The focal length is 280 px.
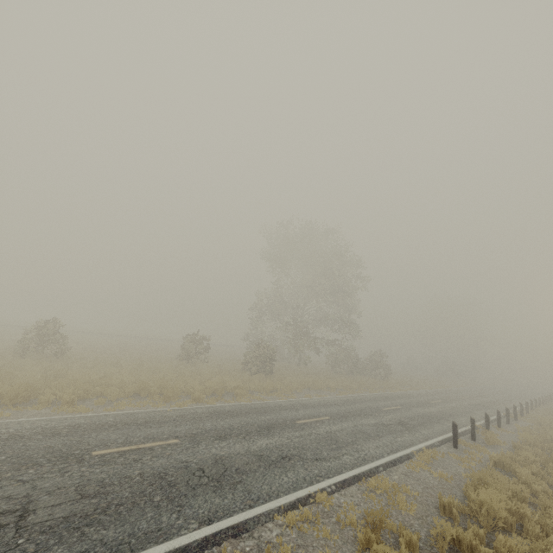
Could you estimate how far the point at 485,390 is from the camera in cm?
3500

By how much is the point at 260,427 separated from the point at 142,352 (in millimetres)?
21558

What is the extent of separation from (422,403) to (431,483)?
13.3 m

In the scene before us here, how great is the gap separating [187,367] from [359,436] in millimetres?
16443

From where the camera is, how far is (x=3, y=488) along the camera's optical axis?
5.18 metres

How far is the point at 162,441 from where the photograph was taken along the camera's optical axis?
804 centimetres

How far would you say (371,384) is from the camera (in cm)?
2748

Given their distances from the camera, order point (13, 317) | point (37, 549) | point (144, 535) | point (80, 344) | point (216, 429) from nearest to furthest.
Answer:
point (37, 549)
point (144, 535)
point (216, 429)
point (80, 344)
point (13, 317)

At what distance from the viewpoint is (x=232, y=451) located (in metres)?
8.05

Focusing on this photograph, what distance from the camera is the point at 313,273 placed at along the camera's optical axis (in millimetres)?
32344

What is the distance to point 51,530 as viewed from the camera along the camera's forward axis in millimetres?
4426

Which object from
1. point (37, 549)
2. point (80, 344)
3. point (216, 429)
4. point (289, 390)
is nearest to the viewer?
point (37, 549)

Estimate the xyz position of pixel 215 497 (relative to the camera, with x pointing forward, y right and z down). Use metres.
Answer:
(5.88, -1.29, 4.69)

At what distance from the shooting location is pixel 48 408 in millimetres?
10398

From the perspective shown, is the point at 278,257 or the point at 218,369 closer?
the point at 218,369

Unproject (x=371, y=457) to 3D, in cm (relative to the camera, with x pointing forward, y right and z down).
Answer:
(917, 314, 600)

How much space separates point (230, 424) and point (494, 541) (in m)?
7.75

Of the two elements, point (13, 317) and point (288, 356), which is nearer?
point (288, 356)

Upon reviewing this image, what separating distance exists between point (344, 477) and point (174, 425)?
225 inches

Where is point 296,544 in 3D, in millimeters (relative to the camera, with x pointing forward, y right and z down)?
(5105, 375, 4954)

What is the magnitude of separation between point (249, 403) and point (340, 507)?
27.1ft

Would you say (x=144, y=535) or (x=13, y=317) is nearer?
(x=144, y=535)

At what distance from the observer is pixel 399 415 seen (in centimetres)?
1543
